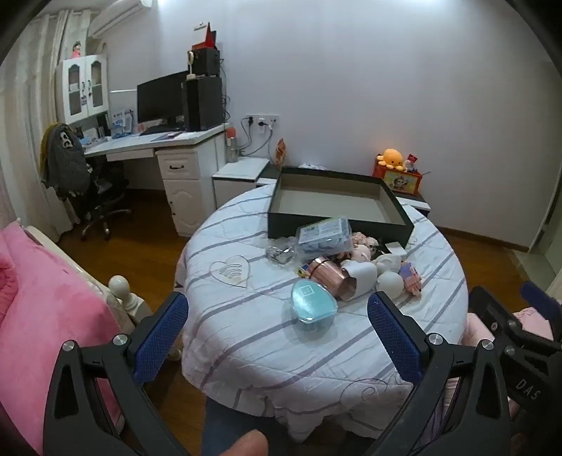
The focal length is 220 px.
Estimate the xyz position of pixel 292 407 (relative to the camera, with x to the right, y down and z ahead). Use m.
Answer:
(0.022, 0.220, 0.203)

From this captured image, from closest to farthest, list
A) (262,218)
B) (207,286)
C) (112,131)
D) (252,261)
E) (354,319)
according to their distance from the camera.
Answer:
1. (354,319)
2. (207,286)
3. (252,261)
4. (262,218)
5. (112,131)

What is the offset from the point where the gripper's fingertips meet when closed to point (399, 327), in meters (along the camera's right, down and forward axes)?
(0.052, 0.006, -0.057)

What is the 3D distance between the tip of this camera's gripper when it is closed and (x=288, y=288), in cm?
18.3

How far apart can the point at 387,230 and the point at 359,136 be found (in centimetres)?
126.4

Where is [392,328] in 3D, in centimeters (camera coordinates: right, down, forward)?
(5.1, 4.3, 7.7)

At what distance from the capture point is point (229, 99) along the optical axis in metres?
1.365

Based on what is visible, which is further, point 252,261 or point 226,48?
point 226,48

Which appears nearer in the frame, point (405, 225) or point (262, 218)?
point (405, 225)

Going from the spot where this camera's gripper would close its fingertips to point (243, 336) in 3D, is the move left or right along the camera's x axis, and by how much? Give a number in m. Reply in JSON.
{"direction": "left", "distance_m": 0.039}

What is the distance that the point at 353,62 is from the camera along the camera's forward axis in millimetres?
1049

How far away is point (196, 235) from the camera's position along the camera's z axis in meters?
0.405

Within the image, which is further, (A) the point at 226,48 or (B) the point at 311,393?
(A) the point at 226,48

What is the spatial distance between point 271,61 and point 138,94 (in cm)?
110.9

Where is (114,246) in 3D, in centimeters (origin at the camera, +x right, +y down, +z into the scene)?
(-128.9, 12.1, 137.7)

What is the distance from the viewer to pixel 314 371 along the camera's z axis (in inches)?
8.10

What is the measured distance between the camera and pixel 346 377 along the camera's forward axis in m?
0.196

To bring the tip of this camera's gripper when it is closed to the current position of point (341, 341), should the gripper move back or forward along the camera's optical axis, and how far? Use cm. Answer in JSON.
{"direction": "forward", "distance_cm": 10.4}

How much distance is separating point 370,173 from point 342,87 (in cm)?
67.5

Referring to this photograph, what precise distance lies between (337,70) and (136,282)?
190.2 cm

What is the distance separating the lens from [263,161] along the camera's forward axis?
1.541 metres

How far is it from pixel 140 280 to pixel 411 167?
79.07 inches

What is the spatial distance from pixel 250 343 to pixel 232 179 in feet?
4.004

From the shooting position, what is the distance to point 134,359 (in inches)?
2.18

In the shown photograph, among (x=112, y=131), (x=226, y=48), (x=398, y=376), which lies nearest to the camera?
(x=398, y=376)

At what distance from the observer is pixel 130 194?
6.669 ft

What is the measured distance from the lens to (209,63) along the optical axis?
1.034 metres
